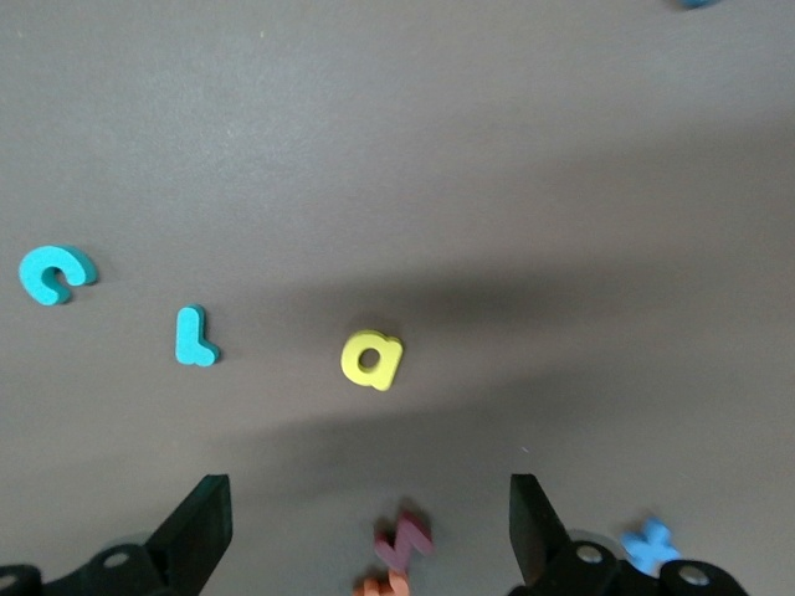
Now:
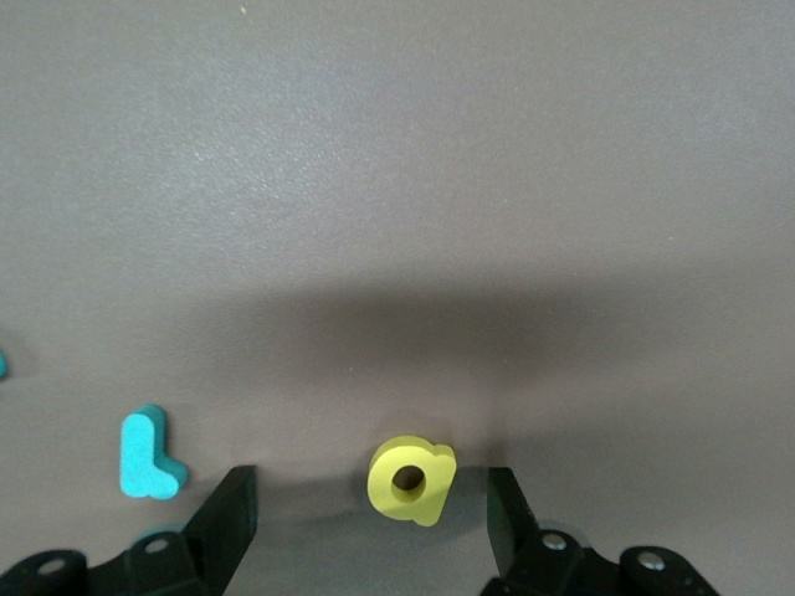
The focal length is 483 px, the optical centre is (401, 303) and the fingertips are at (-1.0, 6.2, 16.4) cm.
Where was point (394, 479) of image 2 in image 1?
[359, 357]
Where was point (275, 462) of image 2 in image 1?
[278, 347]
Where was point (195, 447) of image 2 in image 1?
[225, 334]
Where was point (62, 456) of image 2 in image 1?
[136, 336]
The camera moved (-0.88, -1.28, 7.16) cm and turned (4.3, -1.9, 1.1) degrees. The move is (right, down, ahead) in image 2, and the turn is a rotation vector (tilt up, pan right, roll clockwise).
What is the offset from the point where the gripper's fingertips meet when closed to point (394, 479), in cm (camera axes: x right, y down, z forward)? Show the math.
Match in image 1: (359, 357)
Lens distortion: small
Corrected for the turn = (359, 357) rotated by (-4.3, 1.9, -1.1) degrees = (376, 395)
Shift in y = 395 - 479 = -84 px
Pixels from centre = 395 - 303 = 92 px
Depth = (focal length × move down - pixels from centre × move ahead) / shift = (483 × (-1.28) - 92 × 7.16) / (-84) = (-618.24 - 658.72) / (-84) = -1276.96 / (-84) = 15.2 cm
Right of the camera = (x - centre x) × depth / focal length = (394 - 401) × 15.2 / 483 = -0.2 cm
Down from the camera = (y - centre y) × depth / focal length = (479 - 303) × 15.2 / 483 = 5.5 cm
From the fingertips = (right, down, depth) - fingertips = (-0.2, 5.5, 15.2) - (-1.0, 6.2, 16.4) = (0.8, -0.7, -1.2) cm
Between the fingers? yes
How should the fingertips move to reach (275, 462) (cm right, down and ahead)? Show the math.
Match in image 1: (278, 347)
Lens distortion: small
Corrected for the turn = (278, 347) rotated by (-4.3, 1.9, -1.1) degrees = (295, 386)
Shift in y = 386 - 462 = -76 px
Pixels from centre = 386 - 303 = 83 px
Depth = (focal length × move down - pixels from centre × move ahead) / shift = (483 × (-1.28) - 83 × 7.16) / (-76) = (-618.24 - 594.28) / (-76) = -1212.52 / (-76) = 16.0 cm
Right of the camera = (x - centre x) × depth / focal length = (275 - 401) × 16.0 / 483 = -4.2 cm
Down from the camera = (y - centre y) × depth / focal length = (462 - 303) × 16.0 / 483 = 5.3 cm
From the fingertips = (right, down, depth) - fingertips = (-4.2, 5.3, 16.0) - (-1.0, 6.2, 16.4) = (-3.2, -0.9, -0.4) cm
Between the fingers? maybe
